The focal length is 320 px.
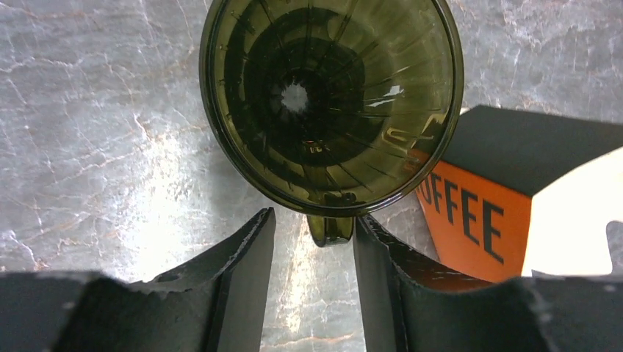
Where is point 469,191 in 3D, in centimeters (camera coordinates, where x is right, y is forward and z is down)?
(6.6, 13.6, 0.7)

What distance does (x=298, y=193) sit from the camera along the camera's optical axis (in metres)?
0.13

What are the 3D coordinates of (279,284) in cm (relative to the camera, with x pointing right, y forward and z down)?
(-2.5, 21.1, 7.2)

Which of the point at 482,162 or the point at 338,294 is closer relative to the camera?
the point at 482,162

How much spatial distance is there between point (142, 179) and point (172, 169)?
0.02 m

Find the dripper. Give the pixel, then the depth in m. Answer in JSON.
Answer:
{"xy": [330, 103], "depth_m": 0.193}

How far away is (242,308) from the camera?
0.08 meters

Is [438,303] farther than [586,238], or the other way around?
[586,238]

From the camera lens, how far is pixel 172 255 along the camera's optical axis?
0.615 feet

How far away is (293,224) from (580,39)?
27.9 cm

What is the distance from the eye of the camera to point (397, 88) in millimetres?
148

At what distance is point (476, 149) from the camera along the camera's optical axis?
0.15 metres

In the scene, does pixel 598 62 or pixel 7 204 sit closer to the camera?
pixel 7 204

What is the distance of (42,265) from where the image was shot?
0.552 feet

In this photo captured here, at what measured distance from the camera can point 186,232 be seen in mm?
188

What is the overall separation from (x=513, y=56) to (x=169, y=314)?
284mm

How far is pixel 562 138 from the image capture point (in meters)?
0.12
